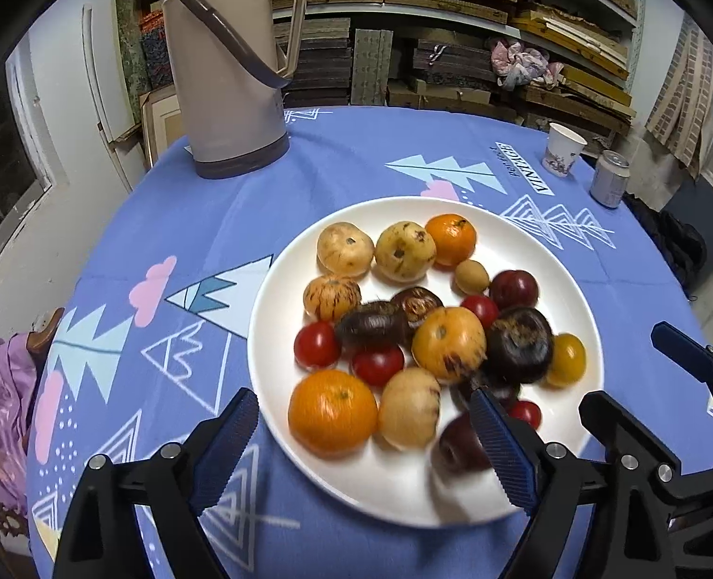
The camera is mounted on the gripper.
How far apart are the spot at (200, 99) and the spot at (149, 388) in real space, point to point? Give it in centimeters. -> 34.6
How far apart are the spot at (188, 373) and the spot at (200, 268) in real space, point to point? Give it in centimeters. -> 11.0
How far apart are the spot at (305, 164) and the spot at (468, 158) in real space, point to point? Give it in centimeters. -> 24.9
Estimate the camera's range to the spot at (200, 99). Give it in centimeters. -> 28.4
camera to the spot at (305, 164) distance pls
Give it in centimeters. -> 37.9
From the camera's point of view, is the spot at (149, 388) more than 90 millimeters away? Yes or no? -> Yes
